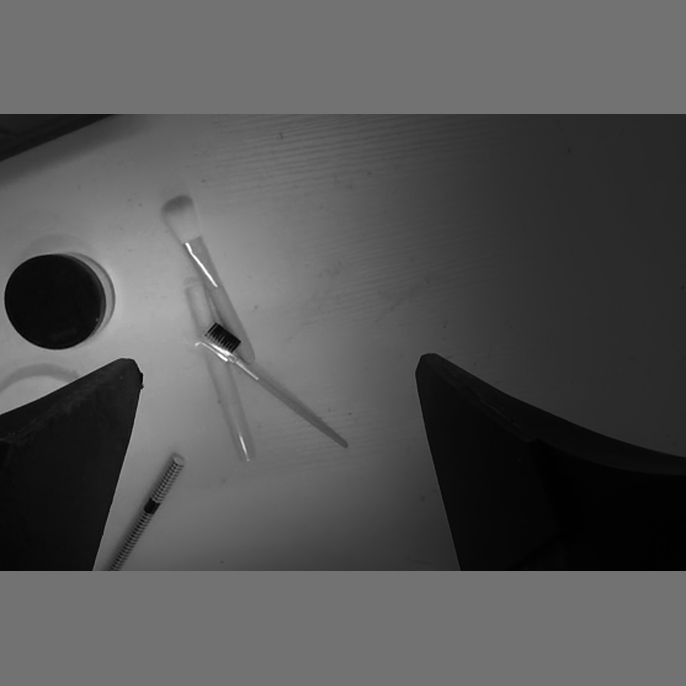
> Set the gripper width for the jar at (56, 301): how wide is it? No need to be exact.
65 mm
